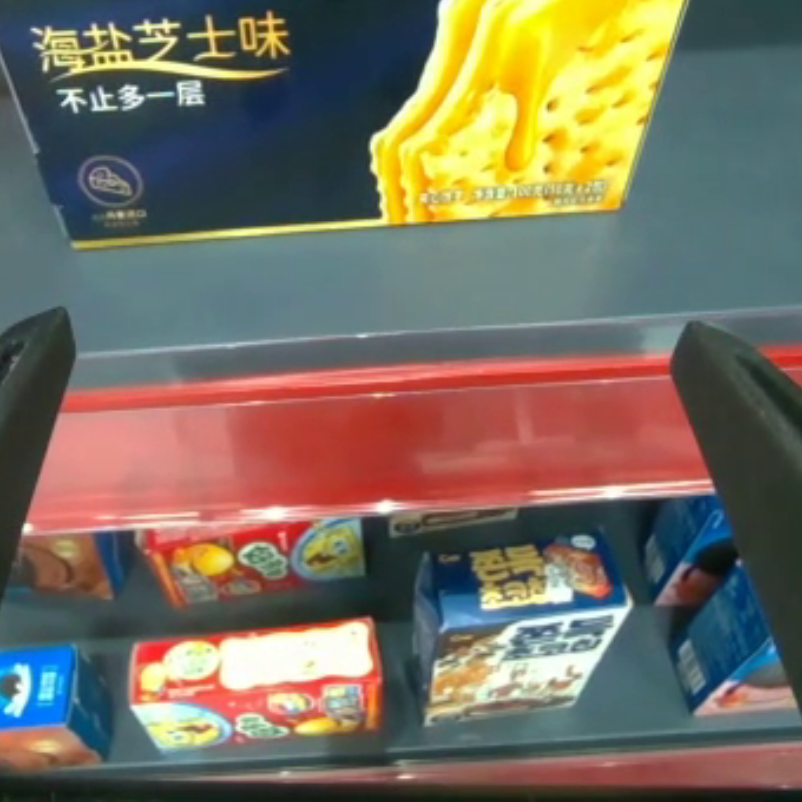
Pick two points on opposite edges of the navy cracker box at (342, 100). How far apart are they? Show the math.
Actual span ~ 20.1 cm
Edges: (17, 100), (654, 100)
Apparent span = 654 - 17 = 637 px
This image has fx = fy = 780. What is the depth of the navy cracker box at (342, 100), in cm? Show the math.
Depth = focal length * actual span / apparent span = 780 * 20.1 / 637 = 24.6 cm
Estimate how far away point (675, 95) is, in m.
0.323
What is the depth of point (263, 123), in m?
0.248
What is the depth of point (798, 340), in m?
0.252
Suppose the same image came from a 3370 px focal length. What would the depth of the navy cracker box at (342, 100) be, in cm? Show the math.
Depth = focal length * actual span / apparent span = 3370 * 20.1 / 637 = 106.3 cm
